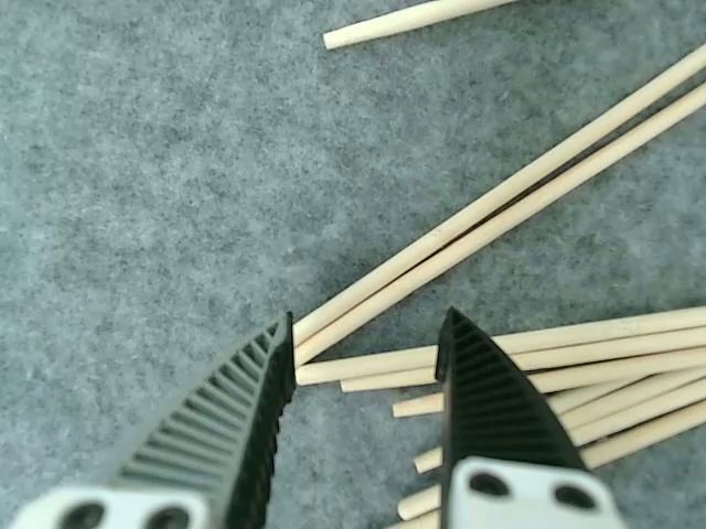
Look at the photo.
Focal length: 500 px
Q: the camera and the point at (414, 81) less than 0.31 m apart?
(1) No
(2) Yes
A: 2
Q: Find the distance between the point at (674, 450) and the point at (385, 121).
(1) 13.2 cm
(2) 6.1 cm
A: 1
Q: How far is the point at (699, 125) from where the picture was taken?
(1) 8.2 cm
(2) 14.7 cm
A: 2
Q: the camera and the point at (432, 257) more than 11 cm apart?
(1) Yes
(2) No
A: 1
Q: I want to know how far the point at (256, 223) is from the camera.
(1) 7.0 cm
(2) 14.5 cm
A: 2
